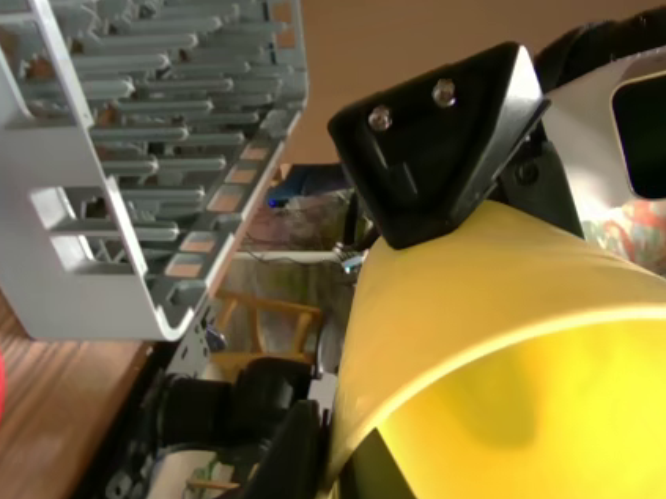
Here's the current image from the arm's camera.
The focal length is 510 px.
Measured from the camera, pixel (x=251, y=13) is 23in away.
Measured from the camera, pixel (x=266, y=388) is 17in away.
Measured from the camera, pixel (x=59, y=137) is 10in away.
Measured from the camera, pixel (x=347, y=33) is 28in away.
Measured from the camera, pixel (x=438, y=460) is 5in away.
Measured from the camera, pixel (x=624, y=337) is 4in away.
